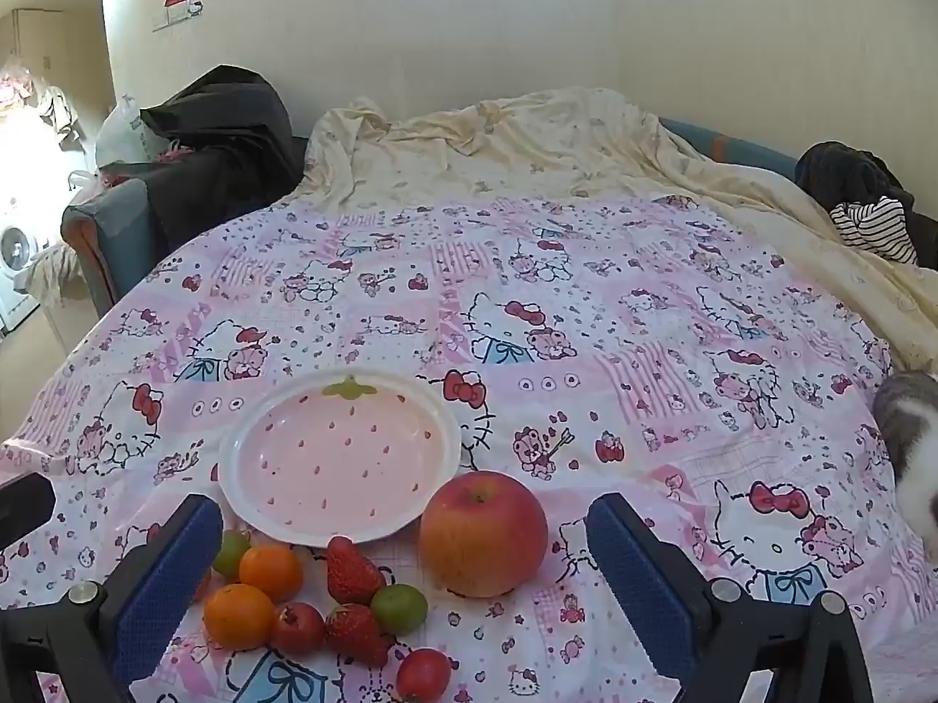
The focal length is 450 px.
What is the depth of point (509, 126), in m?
1.27
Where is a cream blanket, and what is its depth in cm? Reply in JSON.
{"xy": [575, 145], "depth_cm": 122.2}
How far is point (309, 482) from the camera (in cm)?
35.1
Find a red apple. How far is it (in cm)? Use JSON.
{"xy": [484, 531], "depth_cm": 23.5}
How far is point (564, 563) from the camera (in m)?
0.25
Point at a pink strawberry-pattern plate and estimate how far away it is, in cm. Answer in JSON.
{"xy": [340, 453], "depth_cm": 37.6}
